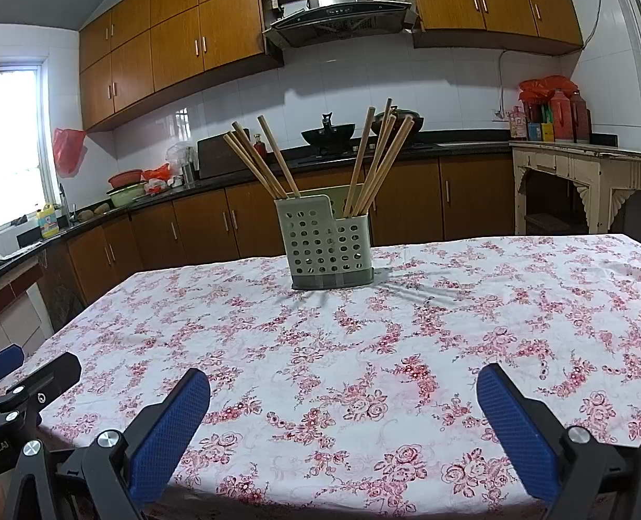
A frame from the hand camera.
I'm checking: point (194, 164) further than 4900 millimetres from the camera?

No.

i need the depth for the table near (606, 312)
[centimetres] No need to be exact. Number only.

28

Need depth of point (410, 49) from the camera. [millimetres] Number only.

1784

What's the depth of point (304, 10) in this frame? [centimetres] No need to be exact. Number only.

141

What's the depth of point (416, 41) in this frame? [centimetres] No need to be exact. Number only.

166

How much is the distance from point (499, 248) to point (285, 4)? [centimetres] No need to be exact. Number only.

228

